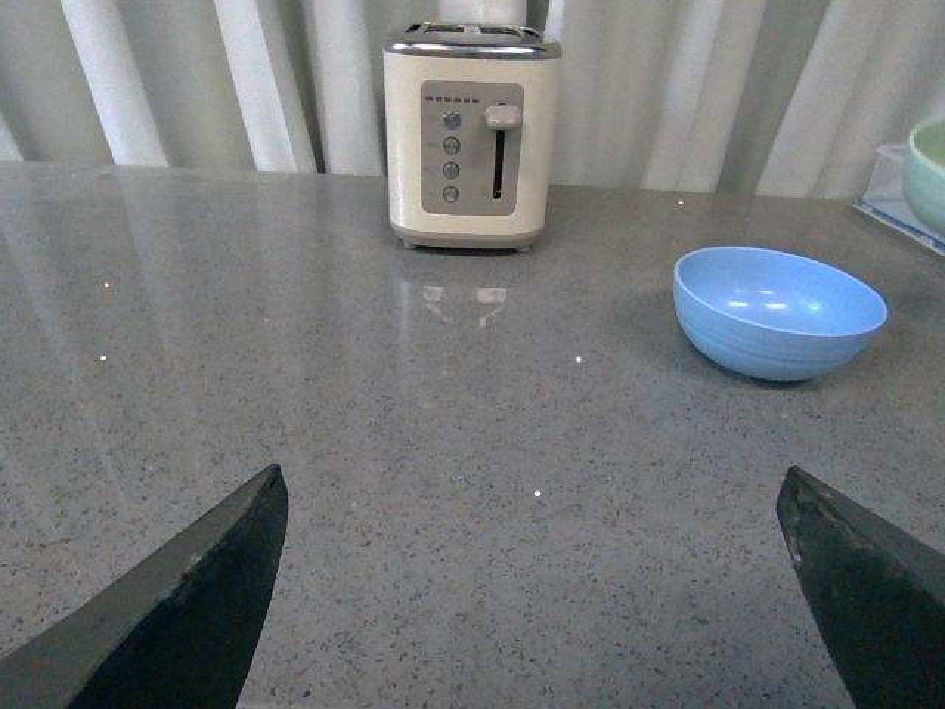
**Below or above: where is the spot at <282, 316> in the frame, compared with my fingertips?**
Above

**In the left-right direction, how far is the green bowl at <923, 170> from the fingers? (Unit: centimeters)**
Right 30.0 centimeters

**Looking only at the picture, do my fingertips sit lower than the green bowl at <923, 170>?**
Yes

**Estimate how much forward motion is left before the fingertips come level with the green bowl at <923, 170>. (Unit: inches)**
~13.1 inches

